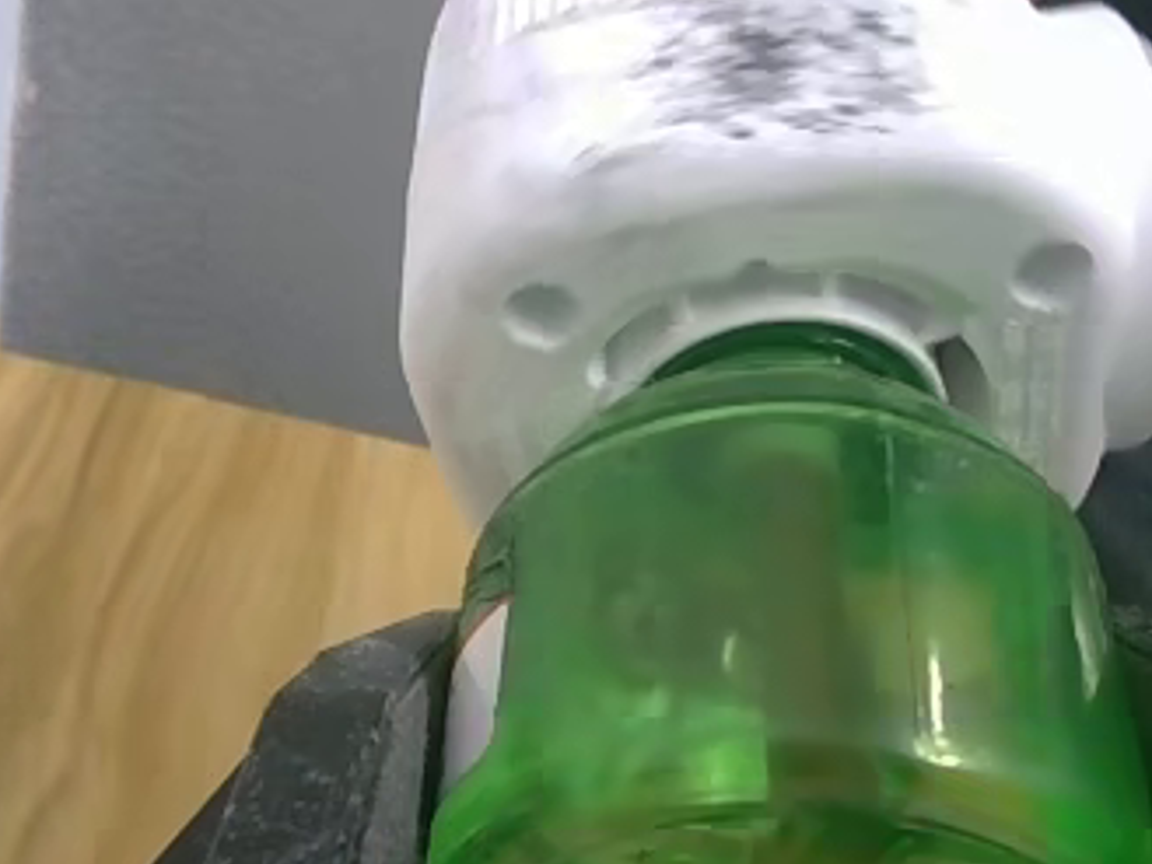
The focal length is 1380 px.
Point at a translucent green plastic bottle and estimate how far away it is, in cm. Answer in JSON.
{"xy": [807, 809], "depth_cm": 6.7}
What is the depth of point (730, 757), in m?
0.068
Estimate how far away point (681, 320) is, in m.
0.093
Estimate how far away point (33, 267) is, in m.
0.736
